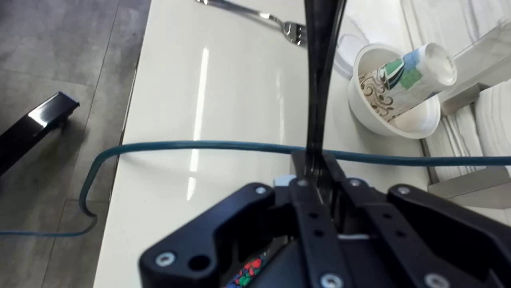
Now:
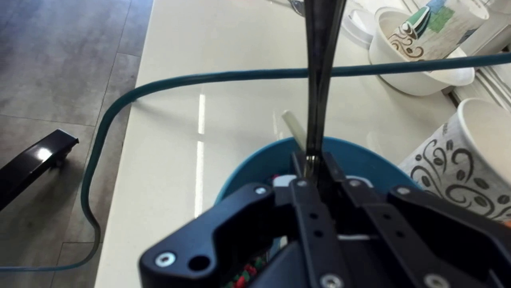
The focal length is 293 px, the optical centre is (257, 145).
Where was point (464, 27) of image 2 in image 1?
[429, 90]
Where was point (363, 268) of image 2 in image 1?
on the gripper
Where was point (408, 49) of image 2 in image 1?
[381, 96]
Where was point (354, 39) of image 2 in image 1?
[339, 69]
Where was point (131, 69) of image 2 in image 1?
[133, 26]
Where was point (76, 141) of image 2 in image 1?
[78, 104]
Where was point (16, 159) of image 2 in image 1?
[20, 122]
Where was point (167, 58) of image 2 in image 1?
[152, 102]
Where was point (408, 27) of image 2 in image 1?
[383, 75]
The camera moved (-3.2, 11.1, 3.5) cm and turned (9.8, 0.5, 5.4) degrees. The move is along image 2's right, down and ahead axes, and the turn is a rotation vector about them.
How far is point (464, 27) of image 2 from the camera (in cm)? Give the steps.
Same point in image 1: (429, 90)
Lens distortion: small
With the camera's turn undone = (429, 90) rotated by (-9.8, -0.5, -5.4) degrees = (418, 126)
Parallax in y = 126 - 27 = 99 px
Pixels from centre = 126 - 145 = -19 px
Depth = (focal length · move down - pixels from centre · move ahead) / parallax = (293 · 11.1 - (-19) · 3.5) / 99 = (3252.3 - (-66.5)) / 99 = 3318.8 / 99 = 33.5 cm
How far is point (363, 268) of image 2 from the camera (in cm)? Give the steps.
Same point in image 1: it moves with the camera, so can't triangulate
Estimated depth ≈ 8.3 cm
